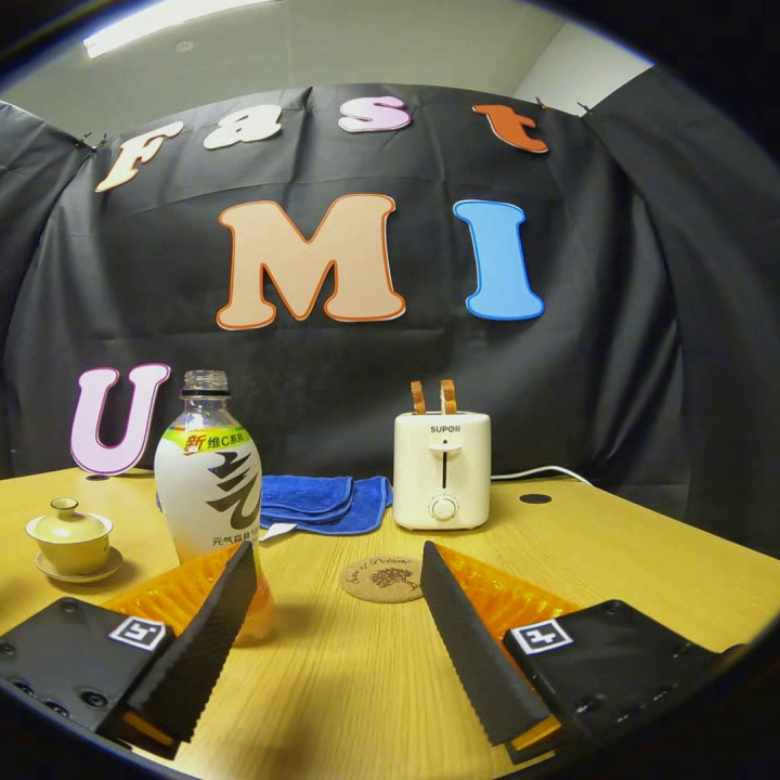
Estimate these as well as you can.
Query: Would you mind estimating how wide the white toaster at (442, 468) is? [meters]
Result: 0.124 m.
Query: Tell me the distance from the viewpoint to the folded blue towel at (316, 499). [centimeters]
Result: 52.1 cm.
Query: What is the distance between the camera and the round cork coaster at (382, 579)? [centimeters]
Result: 29.8 cm.
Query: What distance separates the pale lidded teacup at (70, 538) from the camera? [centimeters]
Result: 20.3 cm.
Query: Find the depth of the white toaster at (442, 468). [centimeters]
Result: 41.5 cm.
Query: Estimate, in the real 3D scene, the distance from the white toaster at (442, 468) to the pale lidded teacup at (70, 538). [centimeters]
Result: 41.3 cm.
